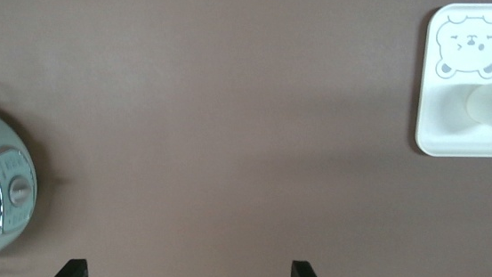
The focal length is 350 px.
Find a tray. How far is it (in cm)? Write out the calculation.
Pixel: (444, 132)
Opposite edges: (453, 4), (453, 156)
Size in pixels = 156 - 4 = 152 px
Physical size: about 22.5 cm
Depth = focal length * physical size / size in pixels = 350 * 22.5 / 152 = 51.8 cm
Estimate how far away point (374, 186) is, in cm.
54.8
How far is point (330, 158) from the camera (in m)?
0.542
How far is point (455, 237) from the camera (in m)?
0.559
